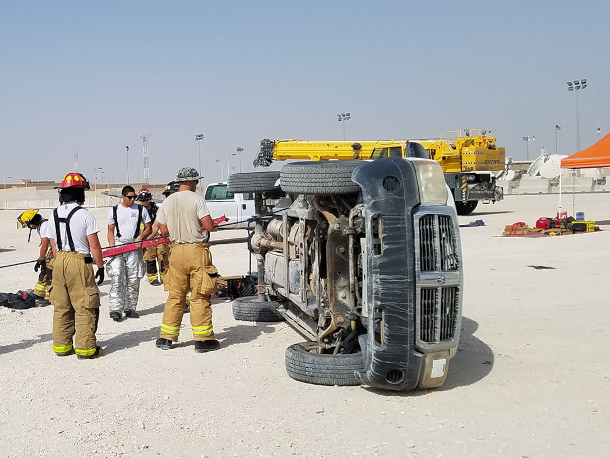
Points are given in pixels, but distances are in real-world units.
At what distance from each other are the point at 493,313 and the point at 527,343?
1.48 metres

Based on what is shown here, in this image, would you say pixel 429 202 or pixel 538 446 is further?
pixel 429 202

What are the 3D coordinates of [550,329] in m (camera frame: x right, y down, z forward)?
(2.58, 1.06, 6.93)

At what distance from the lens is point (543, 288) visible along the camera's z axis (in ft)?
30.6

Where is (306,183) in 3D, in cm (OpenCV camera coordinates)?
(1, -37, 531)

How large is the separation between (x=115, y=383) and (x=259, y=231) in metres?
2.71

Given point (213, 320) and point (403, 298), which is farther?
point (213, 320)

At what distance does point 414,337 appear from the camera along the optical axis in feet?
15.4

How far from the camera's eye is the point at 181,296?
22.2 feet

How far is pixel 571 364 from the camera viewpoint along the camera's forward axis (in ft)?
18.5

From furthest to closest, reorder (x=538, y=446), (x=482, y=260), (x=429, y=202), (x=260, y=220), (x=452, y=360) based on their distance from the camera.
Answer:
(x=482, y=260) → (x=260, y=220) → (x=452, y=360) → (x=429, y=202) → (x=538, y=446)

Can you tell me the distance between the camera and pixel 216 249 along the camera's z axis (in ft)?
58.0

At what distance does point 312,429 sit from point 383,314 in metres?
0.95

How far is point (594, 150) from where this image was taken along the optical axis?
19.2 meters

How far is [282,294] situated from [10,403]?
276 cm

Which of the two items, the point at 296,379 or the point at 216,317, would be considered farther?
the point at 216,317

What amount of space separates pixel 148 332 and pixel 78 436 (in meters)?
3.46

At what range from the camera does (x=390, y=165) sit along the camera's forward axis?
15.7ft

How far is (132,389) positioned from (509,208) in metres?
26.5

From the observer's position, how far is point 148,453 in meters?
4.11

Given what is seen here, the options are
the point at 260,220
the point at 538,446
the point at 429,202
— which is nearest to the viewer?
the point at 538,446

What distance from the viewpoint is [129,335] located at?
7.71 meters

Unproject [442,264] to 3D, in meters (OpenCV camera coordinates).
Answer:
(0.99, 0.26, 4.75)
